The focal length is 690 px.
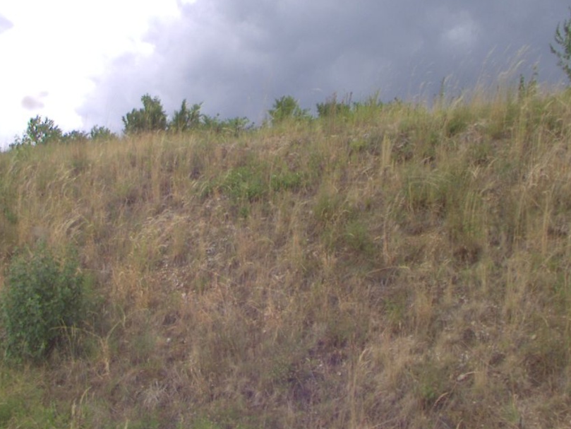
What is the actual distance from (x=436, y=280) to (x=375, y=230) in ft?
4.18

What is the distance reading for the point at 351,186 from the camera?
8.60 m

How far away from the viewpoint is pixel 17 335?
23.1ft

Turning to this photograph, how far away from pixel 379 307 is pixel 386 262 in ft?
2.14

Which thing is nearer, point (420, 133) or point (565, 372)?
point (565, 372)

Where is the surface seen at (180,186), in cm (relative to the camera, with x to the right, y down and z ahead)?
(-148, -38, 958)

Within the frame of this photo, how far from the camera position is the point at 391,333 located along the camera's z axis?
6.23 meters

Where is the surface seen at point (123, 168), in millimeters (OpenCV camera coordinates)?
(-2572, -703, 10788)

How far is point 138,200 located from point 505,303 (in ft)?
17.9

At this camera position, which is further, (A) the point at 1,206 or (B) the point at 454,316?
(A) the point at 1,206

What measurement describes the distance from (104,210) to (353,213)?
3.81 meters

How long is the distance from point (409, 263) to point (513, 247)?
0.96m

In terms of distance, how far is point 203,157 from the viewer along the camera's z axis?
10.3 meters

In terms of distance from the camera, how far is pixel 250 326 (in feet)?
22.0

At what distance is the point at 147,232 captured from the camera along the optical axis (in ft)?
28.0

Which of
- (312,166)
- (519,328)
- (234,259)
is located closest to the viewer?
(519,328)

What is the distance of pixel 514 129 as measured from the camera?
28.5 feet

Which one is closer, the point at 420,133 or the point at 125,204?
the point at 420,133

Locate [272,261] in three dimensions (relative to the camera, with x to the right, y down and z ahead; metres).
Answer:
(-0.15, 0.50, 7.75)

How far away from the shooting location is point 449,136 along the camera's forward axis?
8.89 meters

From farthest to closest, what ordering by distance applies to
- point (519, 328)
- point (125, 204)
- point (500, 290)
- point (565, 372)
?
point (125, 204) > point (500, 290) > point (519, 328) > point (565, 372)

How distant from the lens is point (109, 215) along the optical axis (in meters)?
9.76

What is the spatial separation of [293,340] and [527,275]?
216 centimetres
